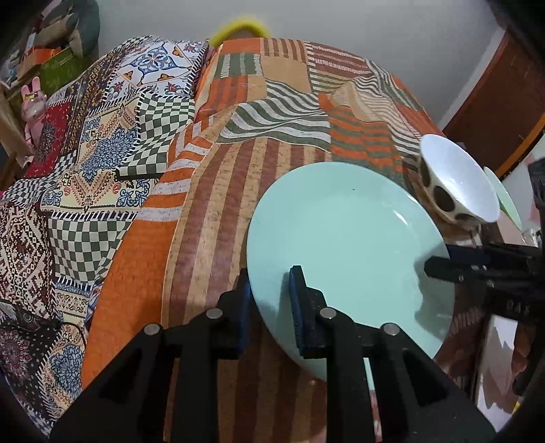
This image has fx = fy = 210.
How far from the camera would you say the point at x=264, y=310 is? 0.104 m
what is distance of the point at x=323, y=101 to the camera 0.315 m
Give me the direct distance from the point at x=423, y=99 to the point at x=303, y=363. 2.242 m
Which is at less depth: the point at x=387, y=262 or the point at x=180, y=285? the point at x=180, y=285
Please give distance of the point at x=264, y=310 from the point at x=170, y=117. 0.308 m
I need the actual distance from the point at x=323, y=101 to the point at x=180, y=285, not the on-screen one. 0.349 m
